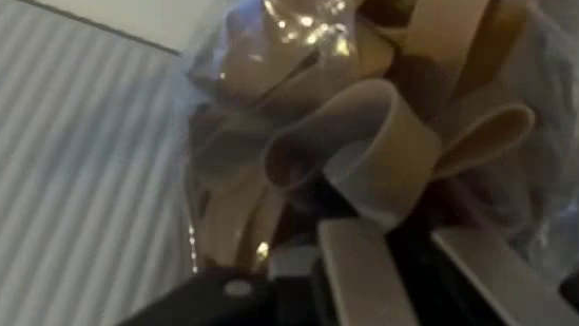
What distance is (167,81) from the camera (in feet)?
0.820

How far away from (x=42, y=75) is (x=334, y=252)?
142 millimetres

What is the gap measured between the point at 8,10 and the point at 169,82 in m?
0.059

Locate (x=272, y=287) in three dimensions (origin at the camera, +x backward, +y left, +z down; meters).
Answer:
(-0.122, 0.003, 0.019)

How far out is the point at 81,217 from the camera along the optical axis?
210 millimetres

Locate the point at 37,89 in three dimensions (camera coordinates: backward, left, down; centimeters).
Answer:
(-23.2, 7.8, -2.3)

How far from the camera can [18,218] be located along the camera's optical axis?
0.671ft

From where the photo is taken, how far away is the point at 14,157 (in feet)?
0.706

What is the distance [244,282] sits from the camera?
0.119m

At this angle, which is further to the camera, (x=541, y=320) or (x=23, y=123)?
(x=23, y=123)

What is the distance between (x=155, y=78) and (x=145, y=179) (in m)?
0.041

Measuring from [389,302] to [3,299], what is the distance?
0.386 feet

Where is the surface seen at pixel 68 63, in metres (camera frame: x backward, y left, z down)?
(-0.242, 0.071, -0.032)

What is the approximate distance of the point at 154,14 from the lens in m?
0.246

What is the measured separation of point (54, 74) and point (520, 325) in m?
0.174

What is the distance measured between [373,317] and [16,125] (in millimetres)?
151

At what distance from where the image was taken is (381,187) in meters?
0.139

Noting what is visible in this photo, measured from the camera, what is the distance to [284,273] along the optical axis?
0.137 metres

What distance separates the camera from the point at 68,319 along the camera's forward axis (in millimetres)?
193
